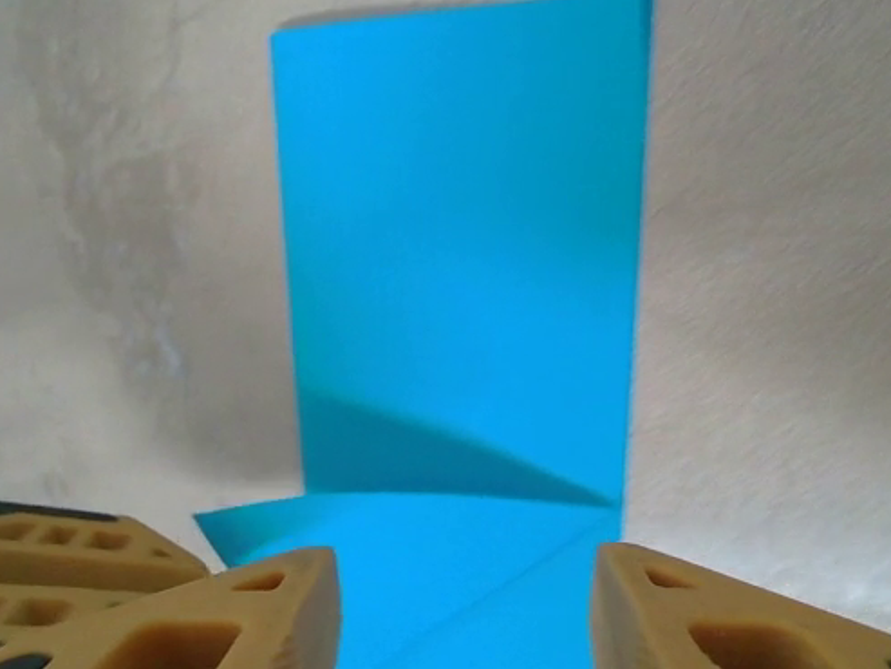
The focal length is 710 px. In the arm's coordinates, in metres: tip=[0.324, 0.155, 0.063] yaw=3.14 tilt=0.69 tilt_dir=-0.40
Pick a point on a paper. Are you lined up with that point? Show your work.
Paper: pixel (459, 145)
Spot straight below the gripper: (643, 449)
Gap right in the picture: about -0.042 m
Gap up in the picture: about 0.057 m
Picture right, in the arm's axes = (cos(yaw), sin(yaw)) = (cos(3.14), sin(3.14)) = (-1.000, 0.002)
Picture up, in the arm's axes = (-sin(yaw), cos(yaw)) = (-0.002, -1.000)
Move = gap right * picture right + gap up * picture up = -0.042 * (-1.000, 0.002) + 0.057 * (-0.002, -1.000) = (0.042, -0.057) m
New position = tip + move = (0.324, 0.155) + (0.042, -0.057) = (0.366, 0.098) m
Distance to move = sqrt(0.042^2 + (-0.057)^2) = 0.071 m
Lined up (within 0.02 m)? 0.071 >= 0.02, so no
